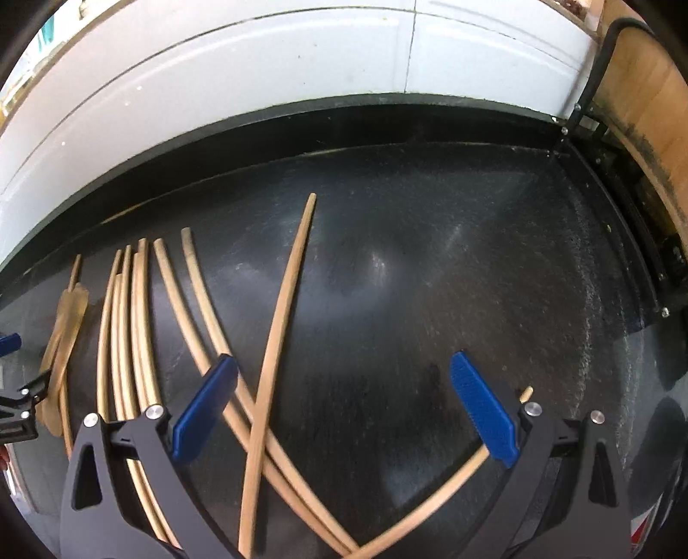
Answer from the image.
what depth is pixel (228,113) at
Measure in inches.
6.1
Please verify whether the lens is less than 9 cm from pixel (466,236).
Nope
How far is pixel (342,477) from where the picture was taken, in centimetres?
10.8
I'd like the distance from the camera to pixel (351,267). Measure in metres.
0.153
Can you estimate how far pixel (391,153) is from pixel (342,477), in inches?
8.8
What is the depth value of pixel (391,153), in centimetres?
19.2
